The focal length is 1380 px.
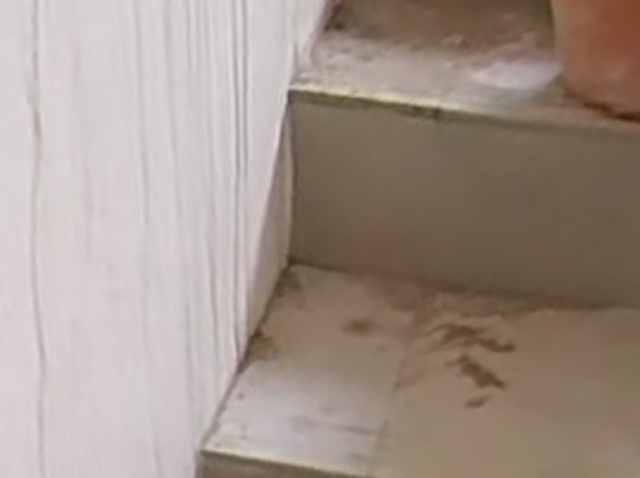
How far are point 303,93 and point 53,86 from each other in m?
0.50

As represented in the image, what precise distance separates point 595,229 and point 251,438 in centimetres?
42.0

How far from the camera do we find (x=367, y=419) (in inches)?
42.21

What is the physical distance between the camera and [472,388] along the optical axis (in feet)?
3.65

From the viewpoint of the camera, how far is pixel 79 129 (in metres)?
0.71

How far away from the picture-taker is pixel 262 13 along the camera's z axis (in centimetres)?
104.5

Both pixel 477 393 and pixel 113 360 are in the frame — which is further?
pixel 477 393

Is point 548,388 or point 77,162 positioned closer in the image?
point 77,162

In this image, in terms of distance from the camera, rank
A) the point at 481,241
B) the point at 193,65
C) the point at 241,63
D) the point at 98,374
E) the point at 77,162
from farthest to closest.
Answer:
1. the point at 481,241
2. the point at 241,63
3. the point at 193,65
4. the point at 98,374
5. the point at 77,162

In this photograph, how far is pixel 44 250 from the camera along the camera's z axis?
2.260 feet

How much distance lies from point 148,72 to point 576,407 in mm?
604

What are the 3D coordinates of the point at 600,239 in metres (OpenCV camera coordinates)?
(0.261, 0.000, 1.280)

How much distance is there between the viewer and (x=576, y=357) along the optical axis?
1257mm

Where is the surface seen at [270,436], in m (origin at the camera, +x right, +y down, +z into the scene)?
(-0.038, 0.152, 1.051)

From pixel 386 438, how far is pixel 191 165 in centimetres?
27.9

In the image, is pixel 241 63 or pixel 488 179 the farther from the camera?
pixel 488 179

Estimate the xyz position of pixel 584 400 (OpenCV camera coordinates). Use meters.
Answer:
(0.238, 0.146, 1.237)

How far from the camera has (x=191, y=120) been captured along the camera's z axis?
0.91 meters

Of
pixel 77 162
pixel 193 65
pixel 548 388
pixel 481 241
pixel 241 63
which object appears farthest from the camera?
pixel 481 241

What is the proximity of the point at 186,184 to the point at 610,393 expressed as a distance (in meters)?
0.50

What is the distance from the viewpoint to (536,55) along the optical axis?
1237 mm

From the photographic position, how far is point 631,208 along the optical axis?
123.8 cm

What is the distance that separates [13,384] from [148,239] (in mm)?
197
